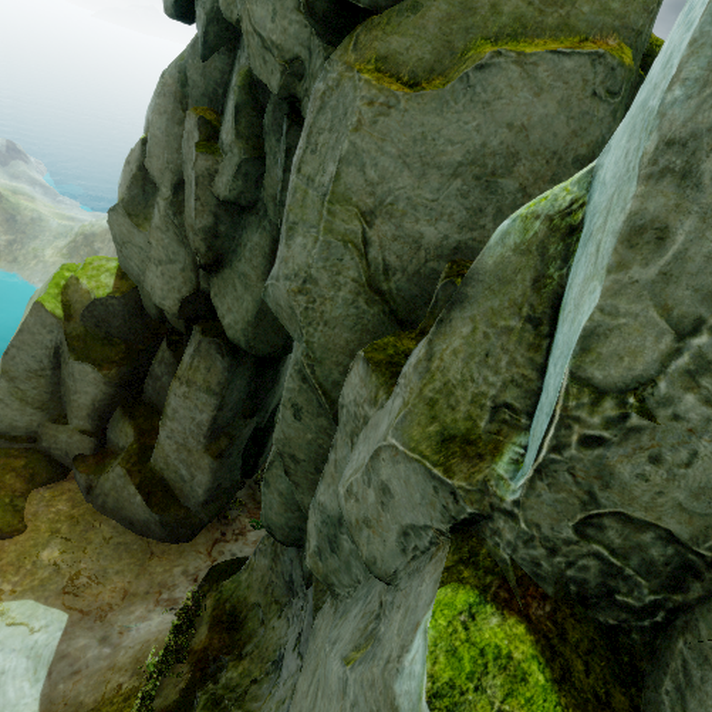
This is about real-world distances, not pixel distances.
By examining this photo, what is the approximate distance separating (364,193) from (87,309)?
13.4 meters

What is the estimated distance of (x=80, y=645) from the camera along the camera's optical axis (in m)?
11.4

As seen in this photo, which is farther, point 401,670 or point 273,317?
point 273,317

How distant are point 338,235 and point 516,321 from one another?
8.22 ft

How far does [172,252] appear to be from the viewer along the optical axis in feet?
40.6

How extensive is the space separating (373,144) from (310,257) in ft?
3.95

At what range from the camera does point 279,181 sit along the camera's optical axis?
25.3 feet

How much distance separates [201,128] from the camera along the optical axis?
991cm

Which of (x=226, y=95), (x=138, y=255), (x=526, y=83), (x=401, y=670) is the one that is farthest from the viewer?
(x=138, y=255)

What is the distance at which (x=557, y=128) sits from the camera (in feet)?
13.2

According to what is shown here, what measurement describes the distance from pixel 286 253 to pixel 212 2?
813cm

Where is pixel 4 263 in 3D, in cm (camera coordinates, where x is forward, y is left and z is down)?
(4215, 3335, -886)

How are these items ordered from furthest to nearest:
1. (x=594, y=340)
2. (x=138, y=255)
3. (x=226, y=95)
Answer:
(x=138, y=255), (x=226, y=95), (x=594, y=340)

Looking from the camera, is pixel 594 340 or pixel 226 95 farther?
pixel 226 95

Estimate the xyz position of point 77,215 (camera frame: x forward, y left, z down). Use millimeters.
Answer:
(54574, 34313, -17432)

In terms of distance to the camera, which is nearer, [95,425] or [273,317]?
[273,317]

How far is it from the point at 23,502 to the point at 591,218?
1725cm

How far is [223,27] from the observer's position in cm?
958

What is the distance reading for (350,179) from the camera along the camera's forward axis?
14.0 ft

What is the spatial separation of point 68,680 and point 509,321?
13748 mm

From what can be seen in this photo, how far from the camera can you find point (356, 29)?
4.31 meters

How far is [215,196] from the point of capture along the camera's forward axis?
32.6 feet

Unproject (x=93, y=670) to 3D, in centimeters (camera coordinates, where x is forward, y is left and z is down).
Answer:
(1085, 616, 732)
